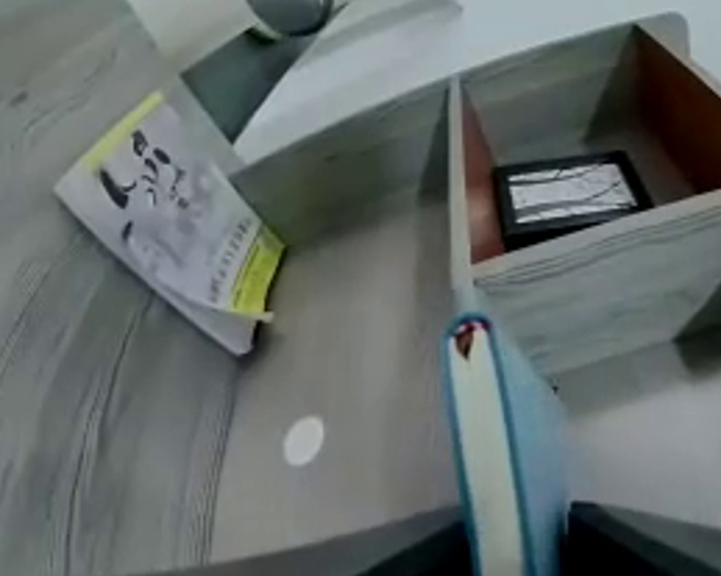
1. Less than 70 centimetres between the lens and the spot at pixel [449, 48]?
No
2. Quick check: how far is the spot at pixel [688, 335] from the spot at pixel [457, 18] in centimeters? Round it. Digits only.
118
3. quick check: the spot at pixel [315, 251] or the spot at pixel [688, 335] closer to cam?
spot at pixel [688, 335]
